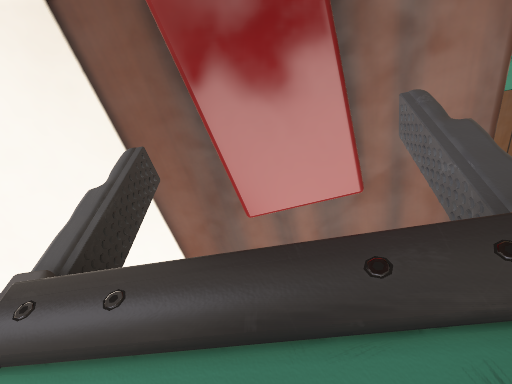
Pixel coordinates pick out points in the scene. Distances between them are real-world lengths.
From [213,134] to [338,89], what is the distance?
81mm

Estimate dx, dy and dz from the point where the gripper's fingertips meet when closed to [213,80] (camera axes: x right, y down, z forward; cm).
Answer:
(-3.0, -4.2, 4.5)

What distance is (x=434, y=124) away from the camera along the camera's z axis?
11.2 centimetres

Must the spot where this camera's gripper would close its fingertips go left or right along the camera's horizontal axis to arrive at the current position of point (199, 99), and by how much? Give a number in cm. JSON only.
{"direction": "left", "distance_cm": 3.9}

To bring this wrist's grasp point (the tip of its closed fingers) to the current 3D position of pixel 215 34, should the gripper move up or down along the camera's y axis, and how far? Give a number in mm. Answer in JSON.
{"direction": "up", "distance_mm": 61}

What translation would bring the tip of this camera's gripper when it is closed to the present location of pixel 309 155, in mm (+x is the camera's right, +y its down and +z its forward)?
(30, -1, 74)

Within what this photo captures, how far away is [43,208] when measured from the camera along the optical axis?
0.882 ft

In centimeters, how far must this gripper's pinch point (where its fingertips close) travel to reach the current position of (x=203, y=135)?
8.8

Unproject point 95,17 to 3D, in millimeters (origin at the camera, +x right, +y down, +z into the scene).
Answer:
(-88, -95, 185)

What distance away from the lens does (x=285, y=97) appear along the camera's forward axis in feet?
0.659

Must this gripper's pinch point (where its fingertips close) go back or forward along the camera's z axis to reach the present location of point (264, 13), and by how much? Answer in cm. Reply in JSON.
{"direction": "forward", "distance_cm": 2.3}

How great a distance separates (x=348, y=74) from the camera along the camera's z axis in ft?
0.653

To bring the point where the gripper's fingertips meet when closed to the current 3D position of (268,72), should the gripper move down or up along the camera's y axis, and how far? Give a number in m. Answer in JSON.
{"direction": "up", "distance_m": 0.045}

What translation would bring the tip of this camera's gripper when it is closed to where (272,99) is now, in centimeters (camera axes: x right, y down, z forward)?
(0.4, -3.2, 5.1)

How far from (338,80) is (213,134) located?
0.271ft

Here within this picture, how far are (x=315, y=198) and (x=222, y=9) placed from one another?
13.6cm

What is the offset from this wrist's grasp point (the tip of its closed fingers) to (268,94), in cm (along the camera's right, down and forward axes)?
(0.2, -3.5, 4.9)

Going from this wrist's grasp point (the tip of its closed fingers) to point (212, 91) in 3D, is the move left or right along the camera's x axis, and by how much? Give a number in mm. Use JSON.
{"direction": "left", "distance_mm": 31}

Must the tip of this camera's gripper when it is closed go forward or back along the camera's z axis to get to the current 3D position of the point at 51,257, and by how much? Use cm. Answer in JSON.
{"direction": "back", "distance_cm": 4.8}

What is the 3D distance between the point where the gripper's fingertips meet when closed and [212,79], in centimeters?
6.9
